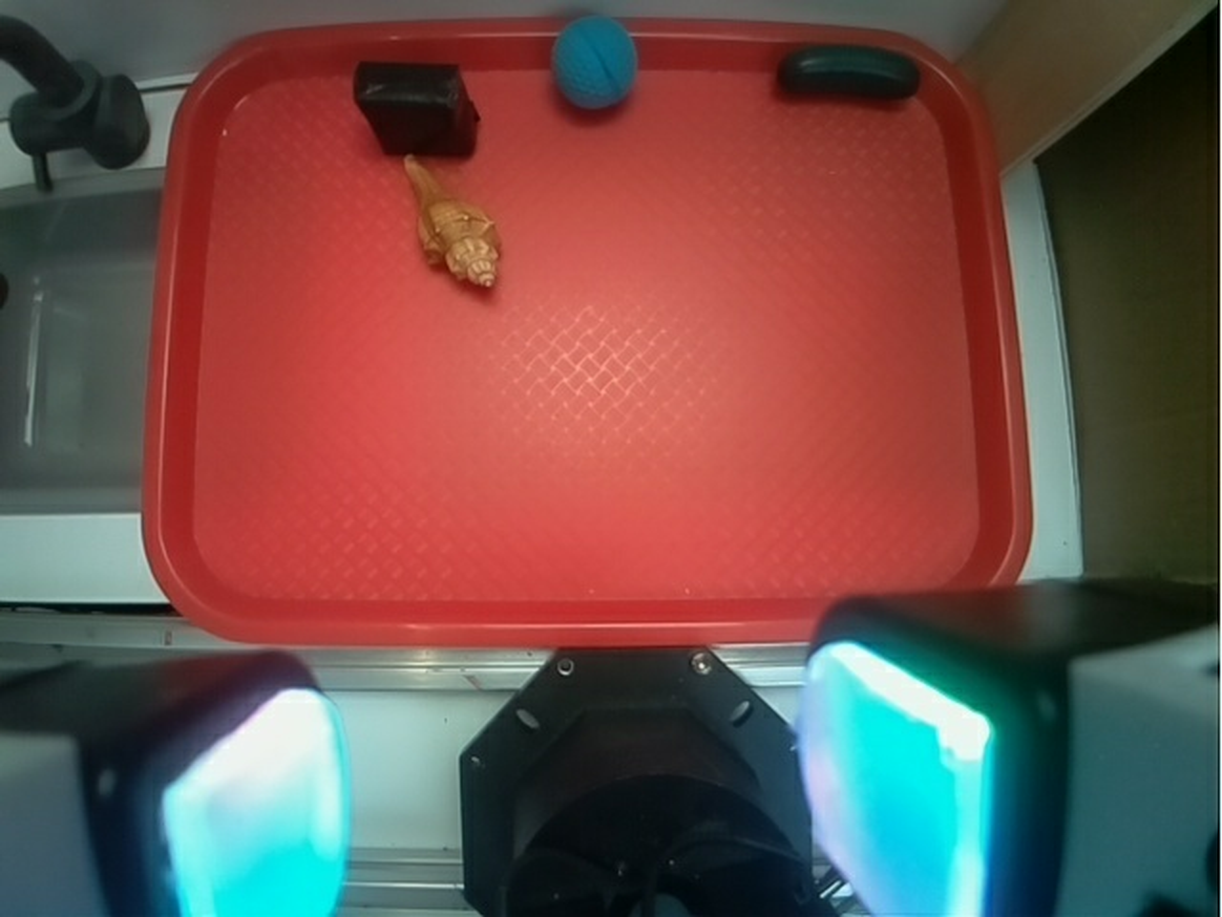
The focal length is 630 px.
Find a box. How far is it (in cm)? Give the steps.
Position in the image: (415, 107)
Edges: (358, 108), (477, 111)
Span in the image = √((477 − 358)² + (111 − 108)²) = 119 px
Physical span ≈ 5.6 cm
Depth = focal length × physical span / span in the image = 630 × 5.6 / 119 = 29.6 cm
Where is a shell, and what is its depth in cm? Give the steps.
Position in the image: (455, 232)
Edges: (423, 254), (464, 203)
Span in the image = √((464 − 423)² + (254 − 203)²) = 65 px
Physical span ≈ 3.1 cm
Depth = focal length × physical span / span in the image = 630 × 3.1 / 65 = 30.0 cm
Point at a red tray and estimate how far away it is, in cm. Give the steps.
Position in the image: (573, 476)
Edges: (153, 333), (1016, 333)
Span in the image = 1016 − 153 = 863 px
Physical span ≈ 42.2 cm
Depth = focal length × physical span / span in the image = 630 × 42.2 / 863 = 30.8 cm
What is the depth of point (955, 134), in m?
0.317
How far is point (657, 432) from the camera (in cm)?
30.5
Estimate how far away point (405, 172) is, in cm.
31.1
